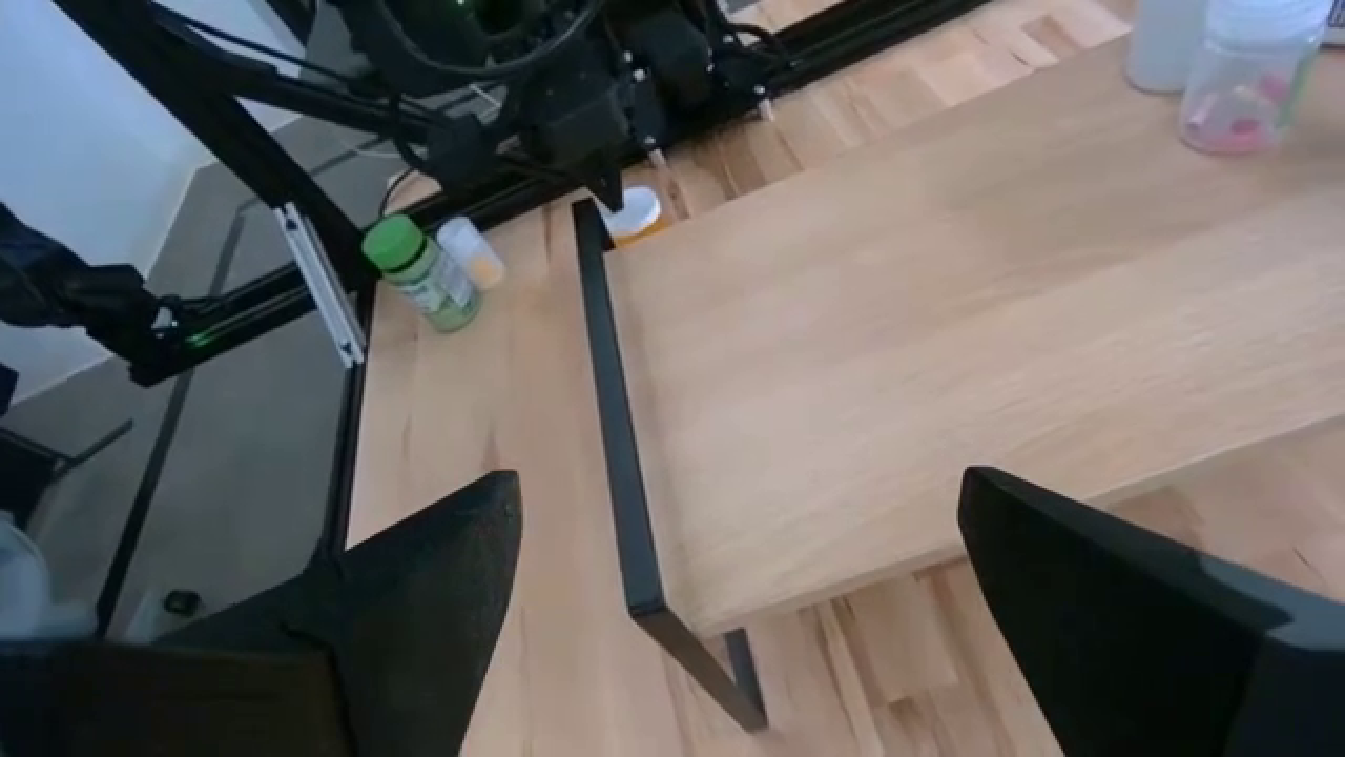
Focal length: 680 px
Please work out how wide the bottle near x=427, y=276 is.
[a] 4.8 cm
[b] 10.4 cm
a
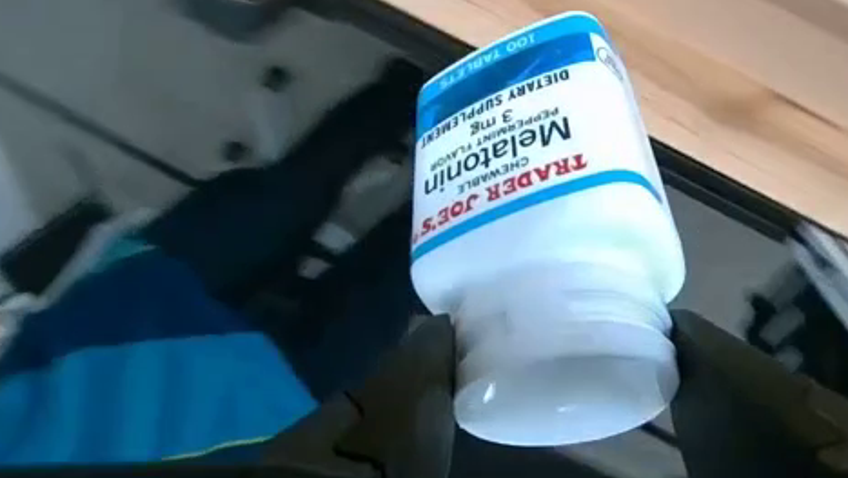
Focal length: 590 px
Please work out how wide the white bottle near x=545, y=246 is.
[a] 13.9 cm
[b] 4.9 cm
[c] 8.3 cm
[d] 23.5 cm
b
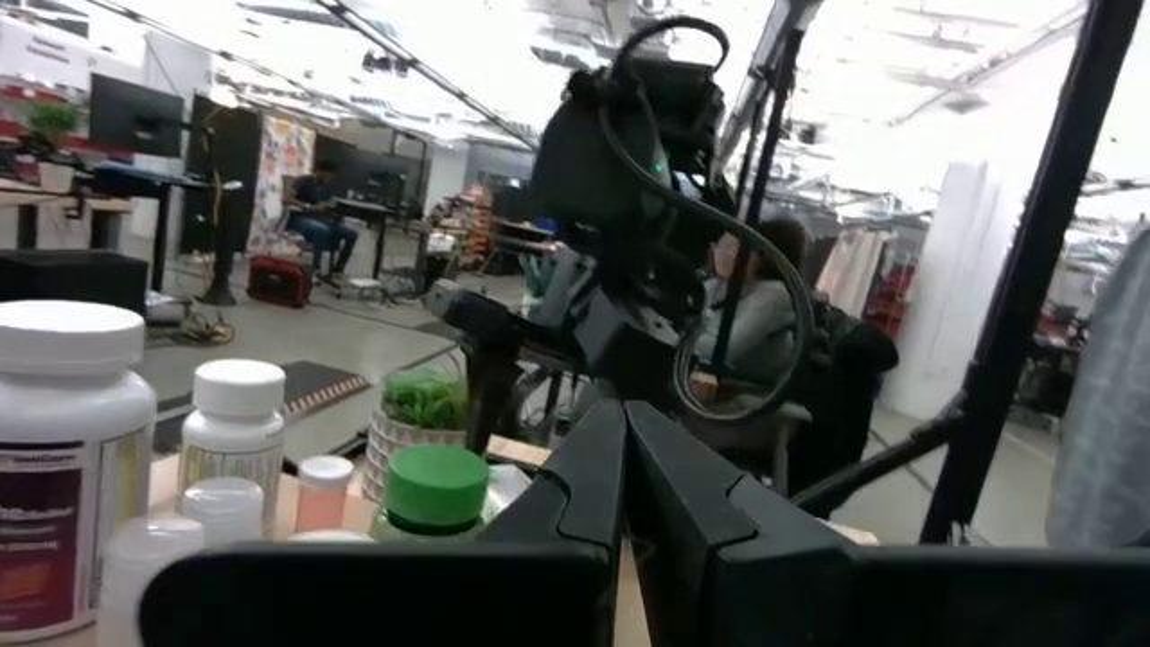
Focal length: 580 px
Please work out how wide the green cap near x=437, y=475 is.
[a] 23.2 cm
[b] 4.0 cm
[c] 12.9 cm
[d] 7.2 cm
b
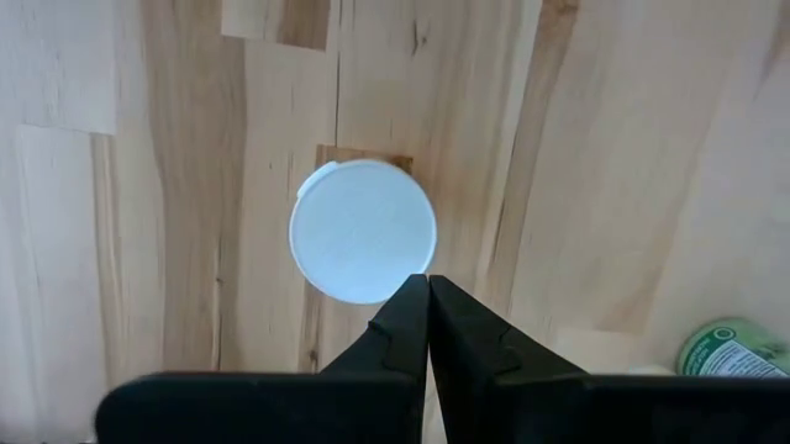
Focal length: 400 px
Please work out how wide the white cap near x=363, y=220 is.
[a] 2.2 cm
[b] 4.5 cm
b
